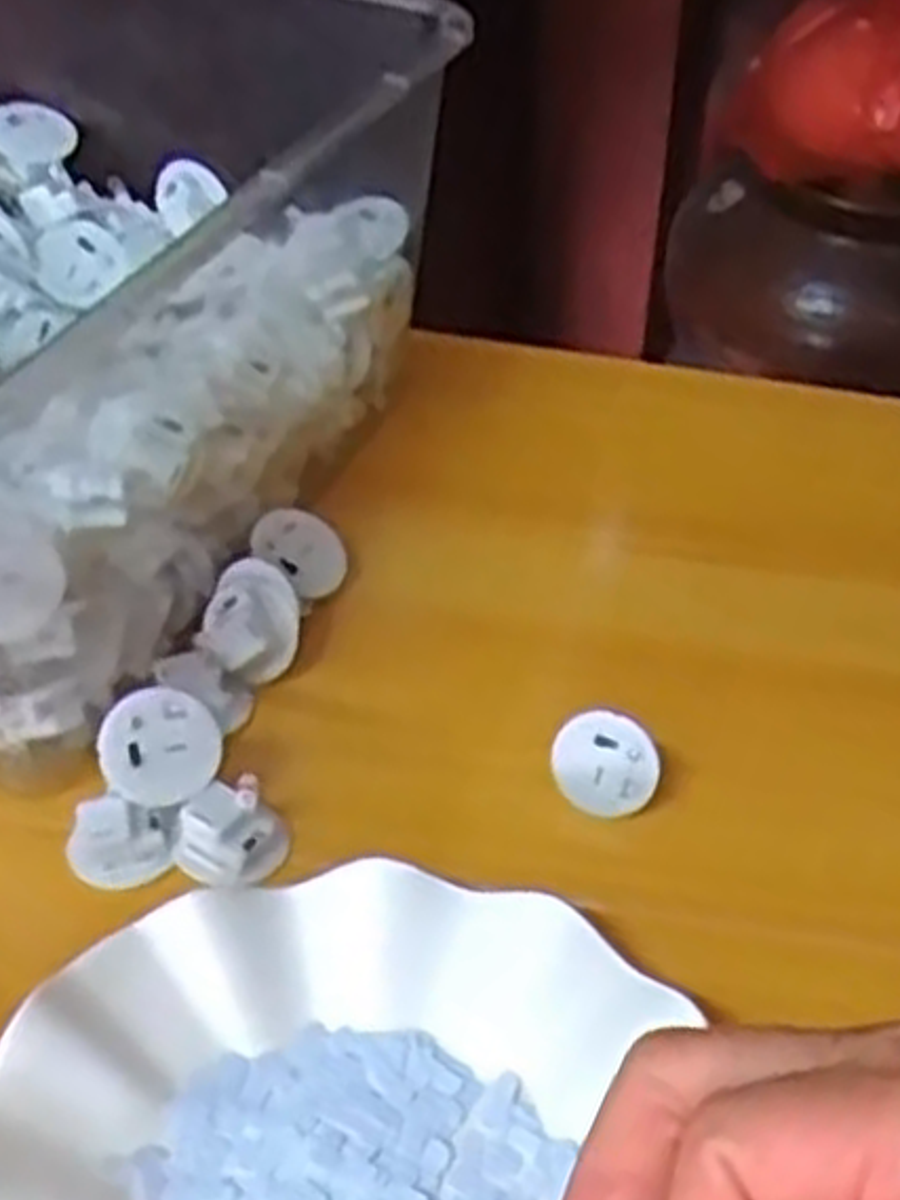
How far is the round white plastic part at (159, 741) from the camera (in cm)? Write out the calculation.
Opposite edges: (95, 745), (223, 745)
True size ≈ 3.6 cm
Size in pixels = 223 − 95 = 128 px
Focal length ≈ 1480 px
Depth = focal length × true size ÷ size in pixels = 1480 × 3.6 ÷ 128 = 41.6 cm
